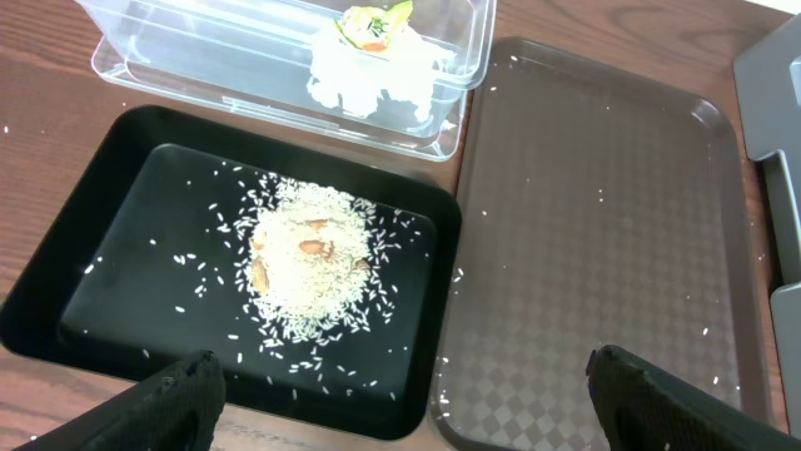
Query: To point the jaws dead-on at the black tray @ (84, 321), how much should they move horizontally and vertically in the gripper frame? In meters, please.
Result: 0.222 m to the left and 0.111 m down
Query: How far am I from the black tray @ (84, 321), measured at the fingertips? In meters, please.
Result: 0.291 m
